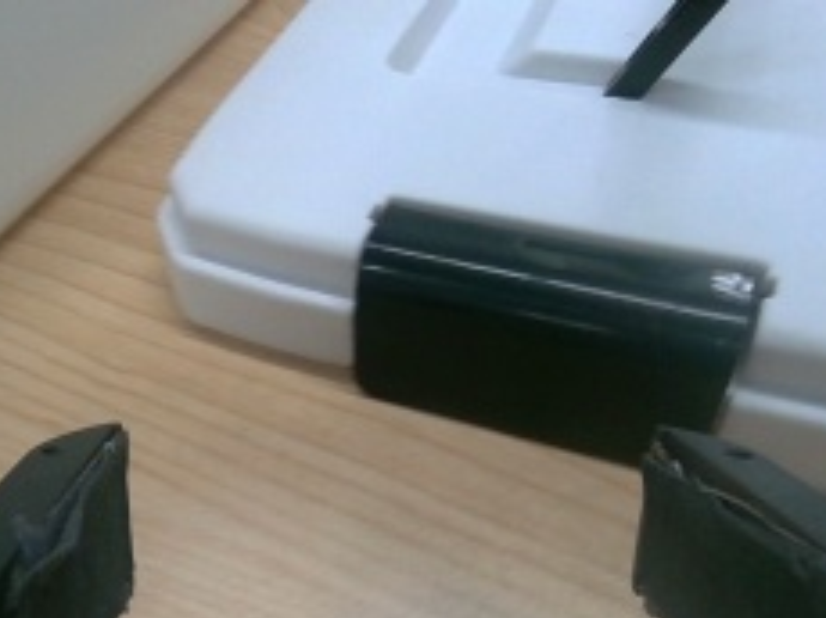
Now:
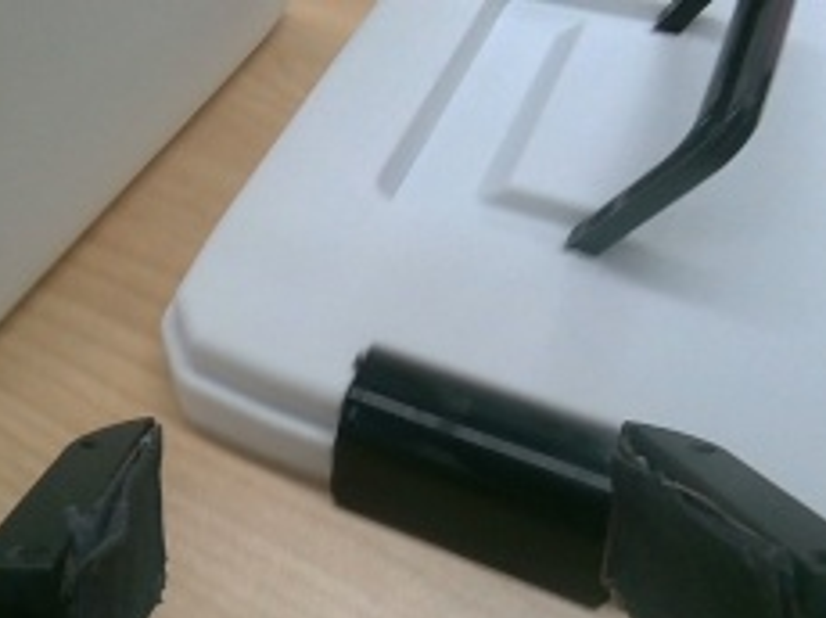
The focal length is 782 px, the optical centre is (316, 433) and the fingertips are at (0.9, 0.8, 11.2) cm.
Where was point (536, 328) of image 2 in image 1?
[577, 169]
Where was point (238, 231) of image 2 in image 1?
[237, 115]
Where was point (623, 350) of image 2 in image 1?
[683, 179]
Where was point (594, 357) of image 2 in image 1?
[648, 189]
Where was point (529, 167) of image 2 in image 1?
[556, 30]
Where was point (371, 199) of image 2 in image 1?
[383, 75]
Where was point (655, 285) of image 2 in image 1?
[712, 117]
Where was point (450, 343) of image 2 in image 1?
[480, 190]
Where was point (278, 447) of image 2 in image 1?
[289, 331]
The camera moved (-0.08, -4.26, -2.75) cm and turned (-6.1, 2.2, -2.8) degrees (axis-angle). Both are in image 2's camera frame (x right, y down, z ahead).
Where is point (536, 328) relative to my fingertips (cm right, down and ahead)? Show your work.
In image 1: (577, 169)
Lens distortion: small
Corrected for the turn = (577, 169) rotated by (6.1, -2.2, 2.8) degrees = (569, 90)
Disparity in y = 90 − 328 = -238 px
Pixels from centre = 90 − 433 = -343 px
Depth = (focal length × move down − pixels from centre × move ahead) ÷ disparity = (782 × (-4.26) − (-343) × (-2.75)) ÷ (-238) = (-3331.32 − 943.25) ÷ (-238) = -4274.57 ÷ (-238) = 18.0 cm
Right of the camera = (x − centre x) × depth ÷ focal length = (536 − 316) × 18.0 ÷ 782 = 5.1 cm
Down from the camera = (y − centre y) × depth ÷ focal length = (328 − 433) × 18.0 ÷ 782 = -2.4 cm
From the fingertips = (right, down, depth) − fingertips = (5.1, -2.4, 18.0) − (0.9, 0.8, 11.2) = (4.2, -3.2, 6.8) cm
Between the fingers? no
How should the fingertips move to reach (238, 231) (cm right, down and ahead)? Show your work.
In image 1: (237, 115)
Lens distortion: small
Corrected for the turn = (237, 115) rotated by (6.1, -2.2, 2.8) degrees = (220, 7)
Disparity in y = 7 − 231 = -224 px
Pixels from centre = 7 − 433 = -426 px
Depth = (focal length × move down − pixels from centre × move ahead) ÷ disparity = (782 × (-4.26) − (-426) × (-2.75)) ÷ (-224) = (-3331.32 − 1171.5) ÷ (-224) = -4502.82 ÷ (-224) = 20.1 cm
Right of the camera = (x − centre x) × depth ÷ focal length = (238 − 316) × 20.1 ÷ 782 = -2.0 cm
Down from the camera = (y − centre y) × depth ÷ focal length = (231 − 433) × 20.1 ÷ 782 = -5.2 cm
From the fingertips = (right, down, depth) − fingertips = (-2.0, -5.2, 20.1) − (0.9, 0.8, 11.2) = (-2.9, -6.0, 8.9) cm
Between the fingers? no
